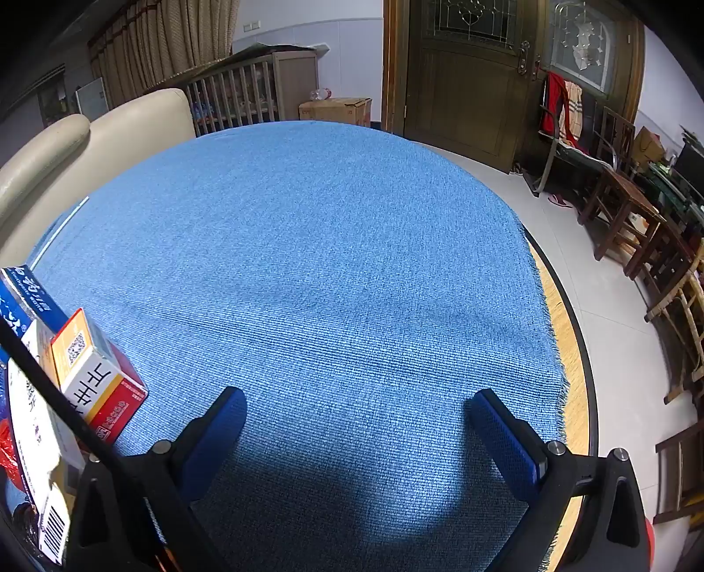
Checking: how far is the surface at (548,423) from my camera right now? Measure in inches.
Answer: 3.4 inches.
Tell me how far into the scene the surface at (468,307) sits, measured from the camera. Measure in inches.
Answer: 4.9 inches.
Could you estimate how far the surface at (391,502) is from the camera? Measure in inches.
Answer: 2.9 inches.
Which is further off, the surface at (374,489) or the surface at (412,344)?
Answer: The surface at (412,344).
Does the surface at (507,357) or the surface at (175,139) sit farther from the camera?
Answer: The surface at (175,139).
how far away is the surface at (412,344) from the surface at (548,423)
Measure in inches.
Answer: 2.8 inches.
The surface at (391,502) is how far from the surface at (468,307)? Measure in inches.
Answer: 3.6 inches.
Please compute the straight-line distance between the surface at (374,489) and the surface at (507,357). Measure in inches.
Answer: 3.1 inches.
